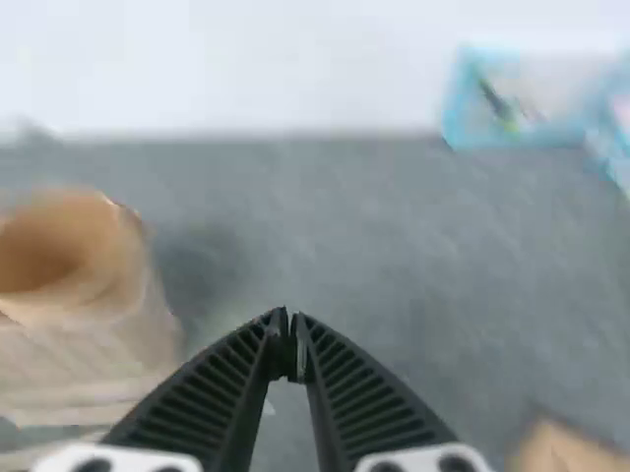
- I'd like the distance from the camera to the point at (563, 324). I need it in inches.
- ~16.9 inches
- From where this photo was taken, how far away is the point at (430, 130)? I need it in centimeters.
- ~55.2 centimeters
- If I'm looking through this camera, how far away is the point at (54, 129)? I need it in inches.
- ~19.9 inches
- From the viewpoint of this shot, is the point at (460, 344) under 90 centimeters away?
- yes
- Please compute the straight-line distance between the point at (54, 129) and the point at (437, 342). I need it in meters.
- ~0.476 meters
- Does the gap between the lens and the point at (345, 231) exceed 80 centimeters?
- no
